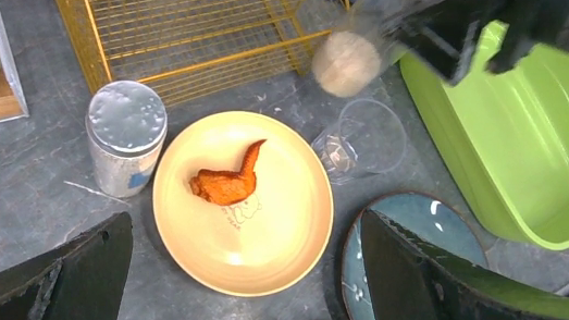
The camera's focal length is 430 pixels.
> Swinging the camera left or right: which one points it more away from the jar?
Left
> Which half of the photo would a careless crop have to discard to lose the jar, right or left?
Right
